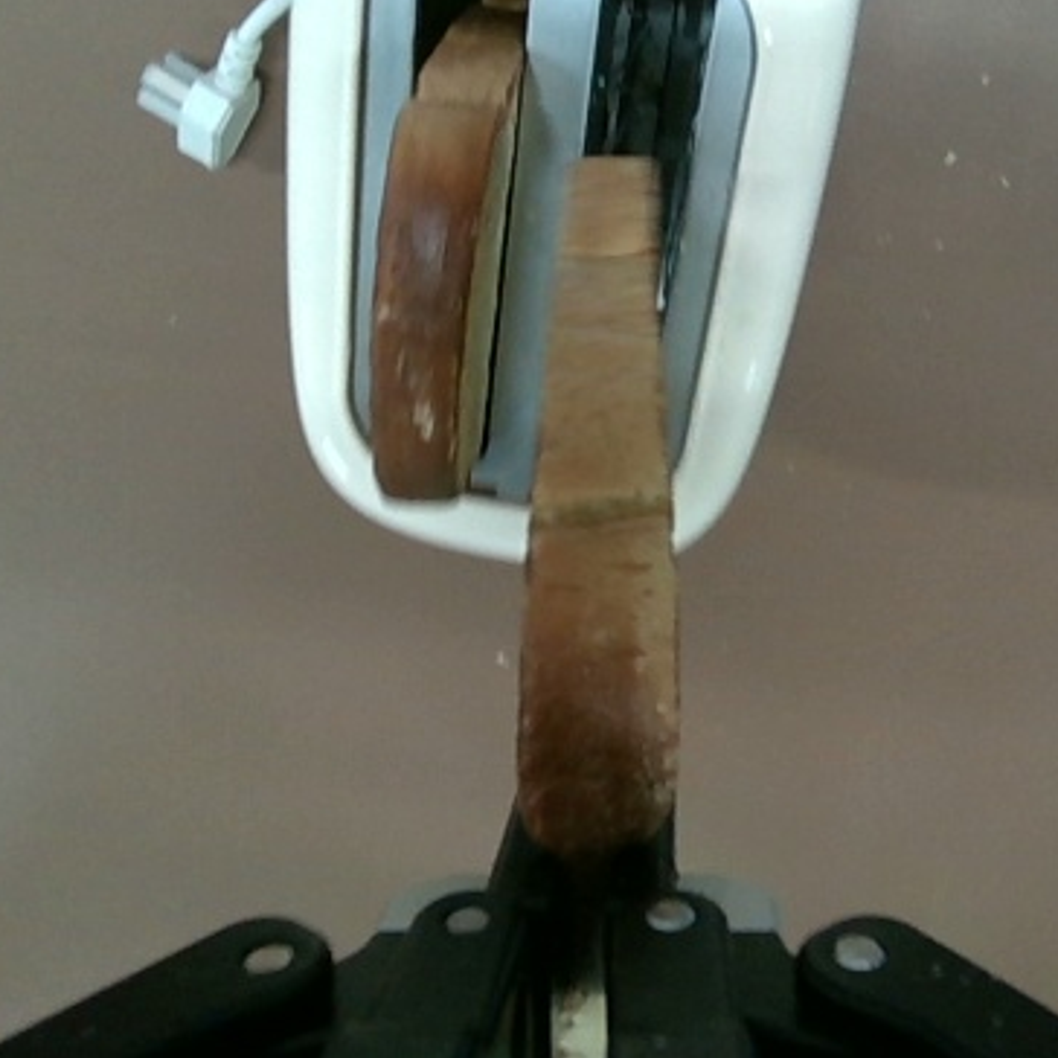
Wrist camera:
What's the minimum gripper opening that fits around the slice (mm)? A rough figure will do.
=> 17 millimeters.
